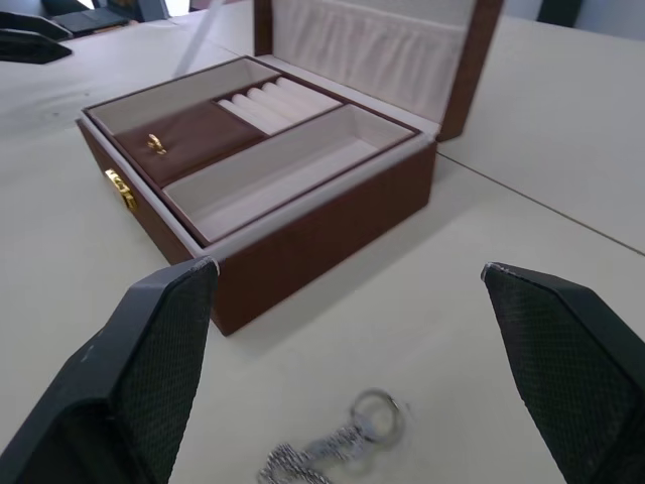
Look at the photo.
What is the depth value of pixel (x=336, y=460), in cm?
Relative to the camera, pixel (x=336, y=460) sits at a depth of 16.2 centimeters.
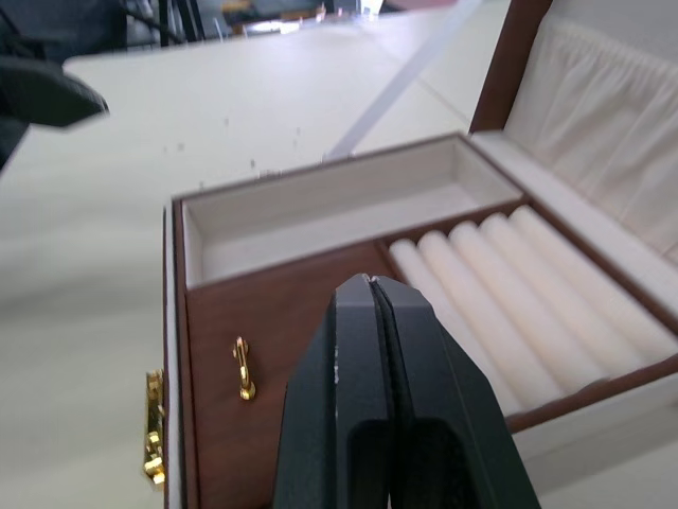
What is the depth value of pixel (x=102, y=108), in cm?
Relative to the camera, pixel (x=102, y=108) sits at a depth of 19.0 centimeters.
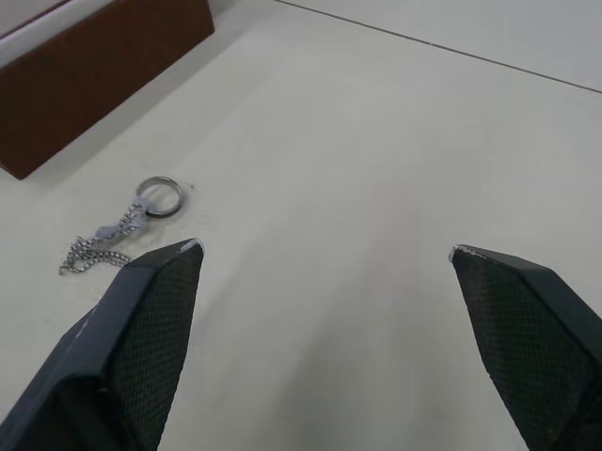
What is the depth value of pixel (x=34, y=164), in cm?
Relative to the camera, pixel (x=34, y=164) sits at a depth of 20.3 centimeters.
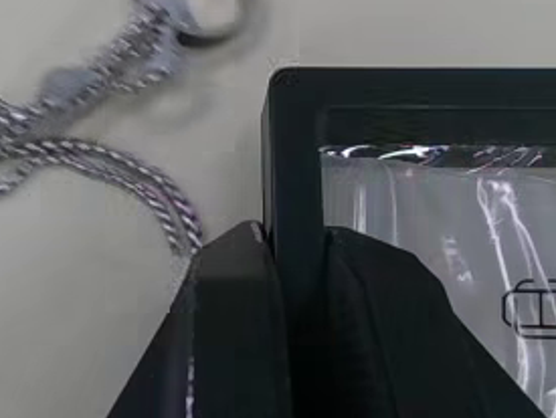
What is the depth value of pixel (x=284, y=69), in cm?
Relative to the camera, pixel (x=284, y=69) sits at a depth of 11.0 centimeters.
